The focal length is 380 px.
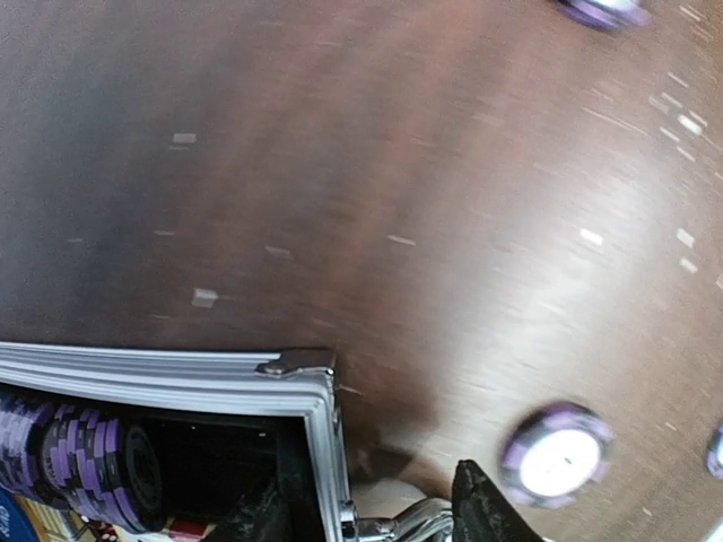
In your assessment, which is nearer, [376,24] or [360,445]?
[376,24]

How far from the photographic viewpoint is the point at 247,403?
0.259 ft

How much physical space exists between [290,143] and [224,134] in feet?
0.067

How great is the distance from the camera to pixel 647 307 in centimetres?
10.4

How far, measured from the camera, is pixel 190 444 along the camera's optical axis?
0.347 ft

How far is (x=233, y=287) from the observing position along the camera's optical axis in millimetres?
105

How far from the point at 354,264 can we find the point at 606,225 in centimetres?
7.7

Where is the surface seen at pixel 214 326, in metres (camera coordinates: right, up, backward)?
(-0.047, -0.013, -0.107)

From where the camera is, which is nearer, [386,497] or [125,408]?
[125,408]

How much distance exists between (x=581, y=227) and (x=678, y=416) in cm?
9.2

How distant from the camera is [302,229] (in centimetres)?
10.2

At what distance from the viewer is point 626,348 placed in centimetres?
10.6

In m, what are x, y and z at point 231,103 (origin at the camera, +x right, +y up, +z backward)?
(-0.040, 0.051, -0.096)

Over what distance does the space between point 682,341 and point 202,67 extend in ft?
0.609

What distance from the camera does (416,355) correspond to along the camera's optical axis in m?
0.107

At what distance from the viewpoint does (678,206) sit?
9.8cm
